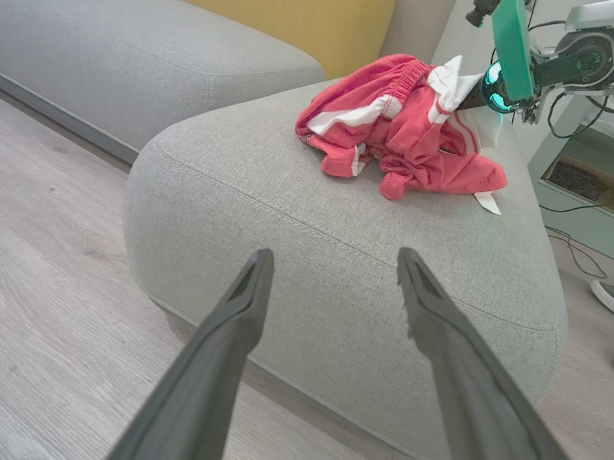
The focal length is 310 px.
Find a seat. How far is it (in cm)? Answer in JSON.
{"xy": [319, 255], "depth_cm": 31.9}
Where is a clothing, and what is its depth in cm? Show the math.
Position in the image: (405, 137)
Opposite edges: (298, 135), (501, 118)
Size in pixels = sqrt((501 - 298)**2 + (135 - 118)**2) = 204 px
Real size ~ 23.5 cm
Distance = focal length * real size / size in pixels = 310 * 23.5 / 204 = 35.7 cm
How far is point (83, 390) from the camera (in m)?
0.427
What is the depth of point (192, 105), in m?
0.617
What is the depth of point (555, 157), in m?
1.241
